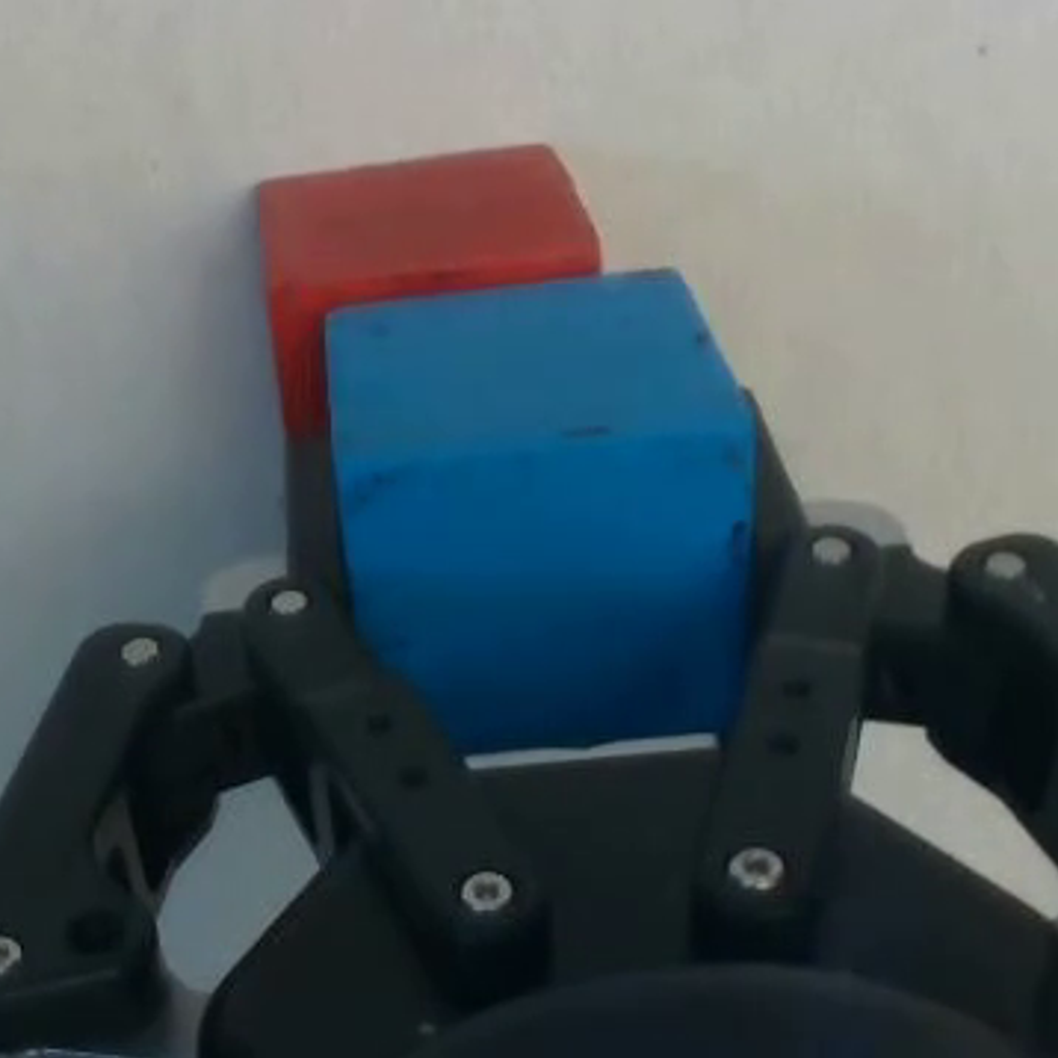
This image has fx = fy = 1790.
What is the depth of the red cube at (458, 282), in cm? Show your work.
Actual size ~ 4.7 cm
Opposite edges: (269, 313), (602, 259)
Size in pixels = sqrt((602 - 269)**2 + (313 - 259)**2) = 337 px
Depth = focal length * actual size / size in pixels = 1790 * 4.7 / 337 = 25.0 cm
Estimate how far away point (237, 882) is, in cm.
37.6
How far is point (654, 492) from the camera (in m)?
0.19
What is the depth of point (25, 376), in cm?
31.1
